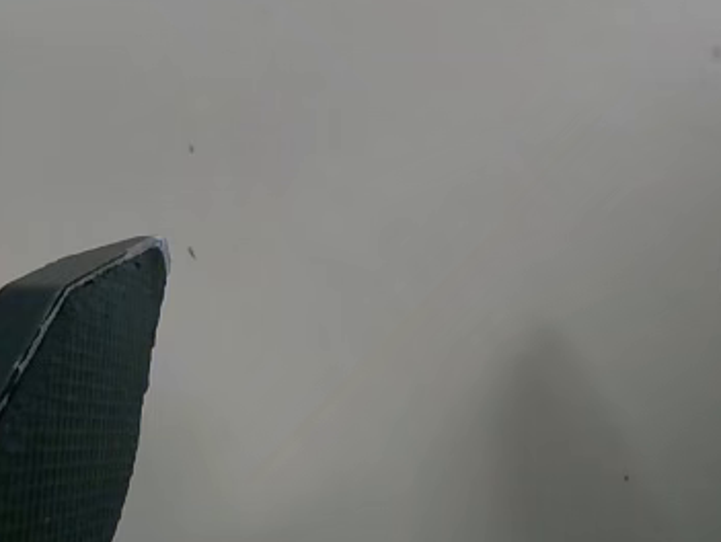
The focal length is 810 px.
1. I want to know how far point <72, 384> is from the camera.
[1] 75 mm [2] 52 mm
[1]
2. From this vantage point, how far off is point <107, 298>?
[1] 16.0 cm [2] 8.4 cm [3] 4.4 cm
[2]
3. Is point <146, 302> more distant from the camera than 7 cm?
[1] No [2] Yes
[2]
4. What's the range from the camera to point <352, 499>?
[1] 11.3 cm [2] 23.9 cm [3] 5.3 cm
[1]
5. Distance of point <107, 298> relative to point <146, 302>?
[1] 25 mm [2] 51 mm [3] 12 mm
[3]
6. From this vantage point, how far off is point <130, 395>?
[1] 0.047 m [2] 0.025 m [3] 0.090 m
[3]
